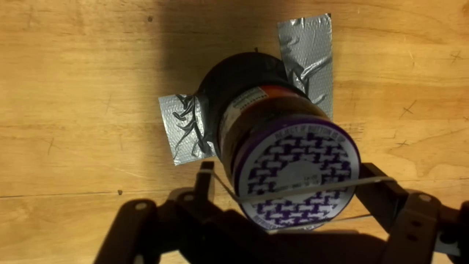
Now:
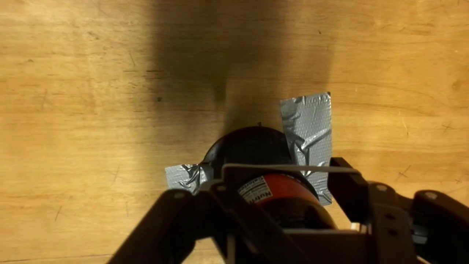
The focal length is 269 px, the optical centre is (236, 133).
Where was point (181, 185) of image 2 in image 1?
[176, 118]
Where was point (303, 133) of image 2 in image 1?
[302, 60]
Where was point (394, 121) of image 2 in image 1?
[398, 48]
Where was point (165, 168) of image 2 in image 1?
[159, 98]
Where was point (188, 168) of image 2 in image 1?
[182, 98]
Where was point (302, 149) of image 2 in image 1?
[302, 78]
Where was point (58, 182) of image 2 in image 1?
[49, 110]
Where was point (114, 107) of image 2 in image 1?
[103, 27]
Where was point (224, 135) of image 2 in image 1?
[220, 62]
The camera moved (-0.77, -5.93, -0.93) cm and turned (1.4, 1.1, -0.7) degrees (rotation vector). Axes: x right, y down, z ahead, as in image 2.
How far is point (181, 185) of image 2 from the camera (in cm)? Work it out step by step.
Same point in image 1: (176, 118)
Lens distortion: small
Without the rotation = (176, 118) rotated by (-1.4, -1.1, 0.7) degrees = (171, 124)
Parallax in y = 124 - 185 = -61 px
Pixels from centre = 124 - 133 = -9 px
Depth = (focal length · move down - pixels from centre · move ahead) / parallax = (269 · (-5.93) - (-9) · (-0.93)) / (-61) = (-1595.17 - 8.37) / (-61) = -1603.54 / (-61) = 26.3 cm
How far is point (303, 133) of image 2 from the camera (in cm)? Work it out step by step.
Same point in image 1: (302, 60)
Lens distortion: small
Without the rotation = (302, 60) rotated by (-1.4, -1.1, 0.7) degrees = (297, 68)
Parallax in y = 68 - 133 = -65 px
Pixels from centre = 68 - 133 = -65 px
Depth = (focal length · move down - pixels from centre · move ahead) / parallax = (269 · (-5.93) - (-65) · (-0.93)) / (-65) = (-1595.17 - 60.45) / (-65) = -1655.62 / (-65) = 25.5 cm
